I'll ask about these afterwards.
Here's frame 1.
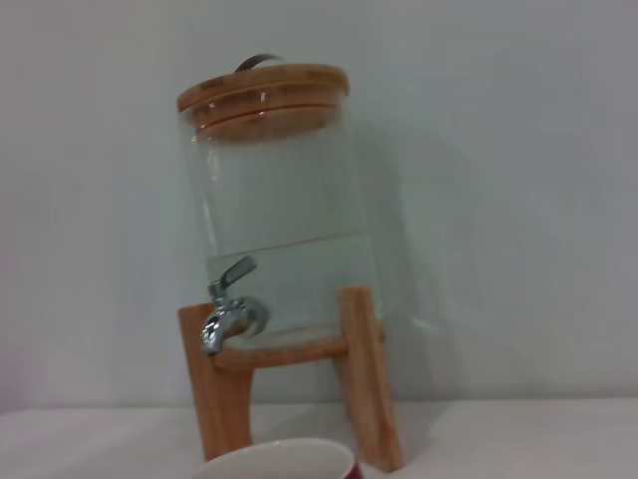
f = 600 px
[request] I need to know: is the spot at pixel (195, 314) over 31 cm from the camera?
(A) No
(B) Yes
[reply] B
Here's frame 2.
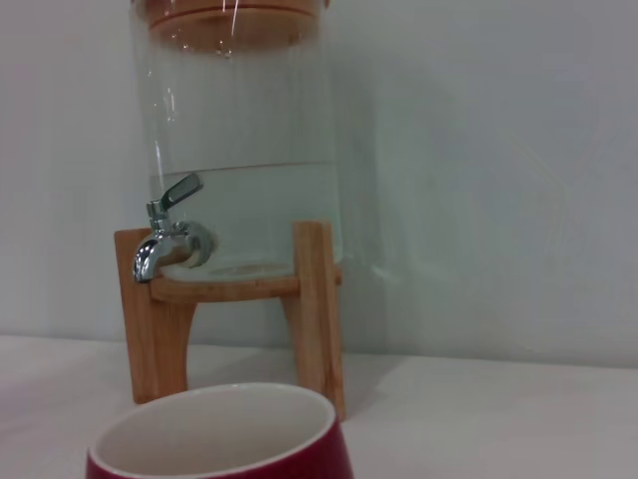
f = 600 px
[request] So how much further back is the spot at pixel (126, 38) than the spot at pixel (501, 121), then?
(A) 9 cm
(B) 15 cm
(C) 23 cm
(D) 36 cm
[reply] B
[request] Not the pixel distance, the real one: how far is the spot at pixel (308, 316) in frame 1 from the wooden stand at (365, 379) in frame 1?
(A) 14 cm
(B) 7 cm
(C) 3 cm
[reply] B
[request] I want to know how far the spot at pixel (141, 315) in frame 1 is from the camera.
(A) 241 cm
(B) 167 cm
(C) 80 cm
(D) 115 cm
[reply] C
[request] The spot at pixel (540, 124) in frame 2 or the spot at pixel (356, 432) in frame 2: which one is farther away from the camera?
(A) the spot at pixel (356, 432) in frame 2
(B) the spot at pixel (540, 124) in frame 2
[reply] B
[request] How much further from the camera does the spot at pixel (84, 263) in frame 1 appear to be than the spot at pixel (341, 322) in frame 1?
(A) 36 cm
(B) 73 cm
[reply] A
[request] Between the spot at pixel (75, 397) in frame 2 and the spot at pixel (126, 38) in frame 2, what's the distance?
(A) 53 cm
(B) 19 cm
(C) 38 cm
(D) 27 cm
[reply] C
